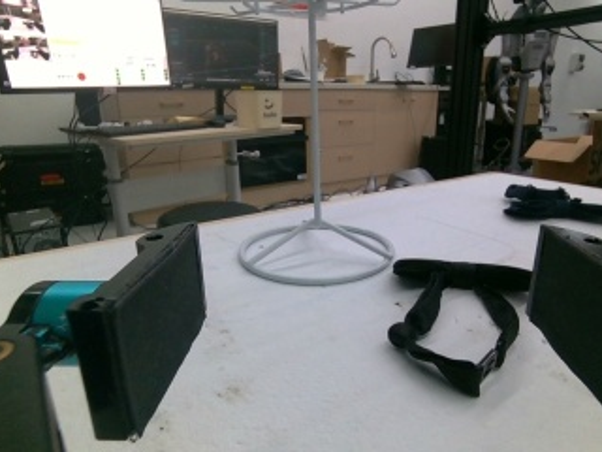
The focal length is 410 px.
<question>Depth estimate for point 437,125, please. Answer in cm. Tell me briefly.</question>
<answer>Seen from the camera, point 437,125 lies at a depth of 351.1 cm.</answer>
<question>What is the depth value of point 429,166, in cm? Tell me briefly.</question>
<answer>The estimated depth of point 429,166 from the camera is 325.9 cm.</answer>
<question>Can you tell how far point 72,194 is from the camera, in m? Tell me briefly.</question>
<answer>From where the picture was taken, point 72,194 is about 2.499 m away.</answer>
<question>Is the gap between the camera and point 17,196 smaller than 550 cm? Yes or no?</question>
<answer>Yes</answer>
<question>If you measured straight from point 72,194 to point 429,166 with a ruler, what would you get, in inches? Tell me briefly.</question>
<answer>A straight line from point 72,194 to point 429,166 would be 99.9 in long.</answer>
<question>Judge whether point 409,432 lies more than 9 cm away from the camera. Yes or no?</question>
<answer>Yes</answer>
